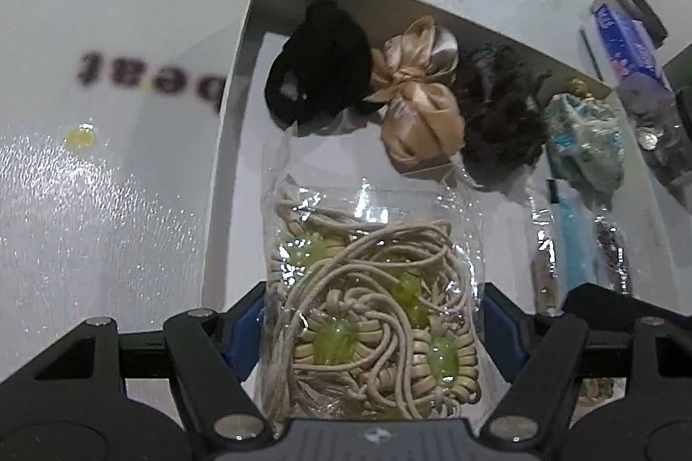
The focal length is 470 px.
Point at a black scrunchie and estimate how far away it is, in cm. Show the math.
Pixel: (320, 73)
Endpoints: (270, 68), (370, 51)
Span in the image = sqrt((370 - 270)^2 + (68 - 51)^2) = 101 px
Real span ≈ 5.7 cm
Distance from the camera = focal length * real span / span in the image = 470 * 5.7 / 101 = 26.5 cm
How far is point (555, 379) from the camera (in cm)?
7.3
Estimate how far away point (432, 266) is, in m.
0.145
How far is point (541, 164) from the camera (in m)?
0.349
